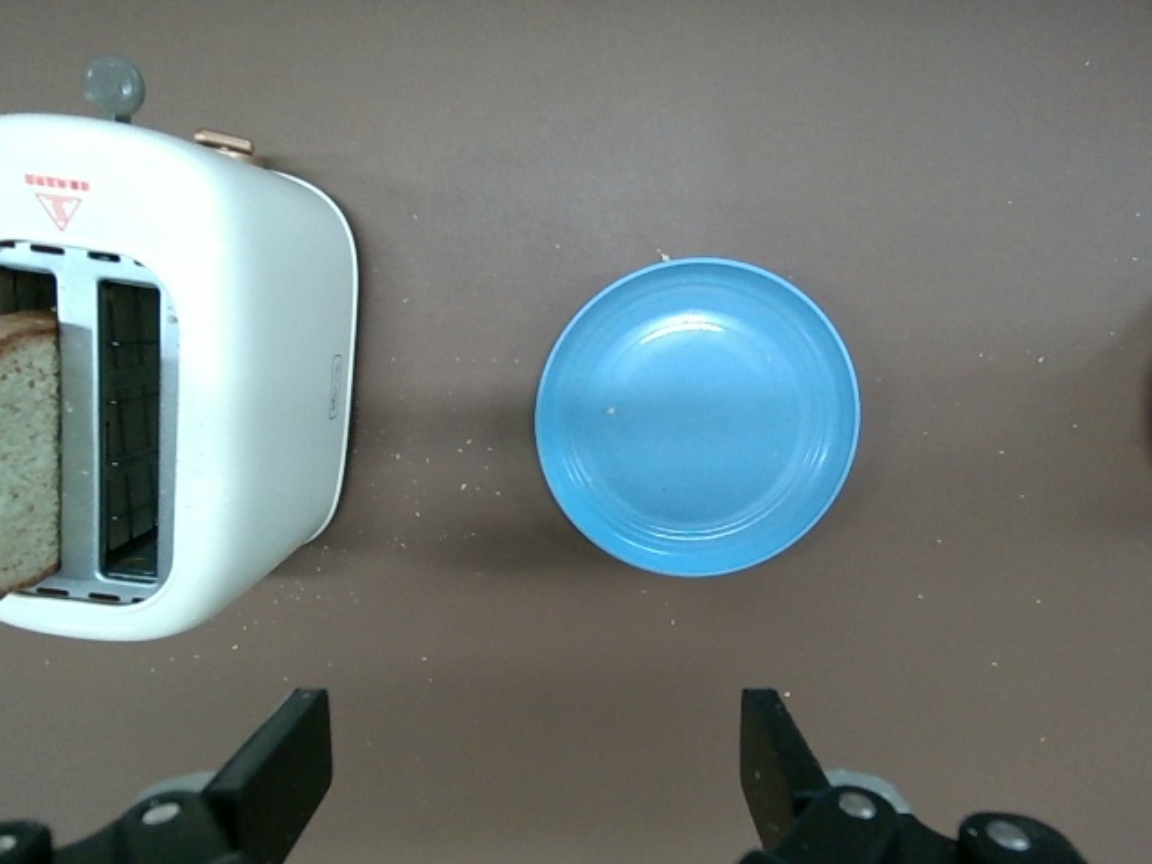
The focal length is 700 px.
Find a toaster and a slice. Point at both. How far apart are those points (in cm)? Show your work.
Toaster: at (193, 269), depth ~ 27.5 cm
Slice: at (29, 346), depth ~ 26.8 cm
Difference in the image plane ~ 6.8 cm
Depth difference = 27.5 - 26.8 = 0.7 cm
Distance = sqrt(difference in the image plane**2 + depth difference**2) = sqrt(6.8**2 + 0.7**2) = 6.8 cm
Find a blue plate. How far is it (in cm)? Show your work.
Location: (697, 400)
Edge pixels: (535, 417), (859, 417)
Size in the image = 859 - 535 = 324 px
Actual size ~ 19.8 cm
Distance from the camera = focal length * actual size / size in the image = 700 * 19.8 / 324 = 42.8 cm
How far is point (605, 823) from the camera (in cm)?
51.2
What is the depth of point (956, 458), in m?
0.46
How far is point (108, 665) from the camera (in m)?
0.48
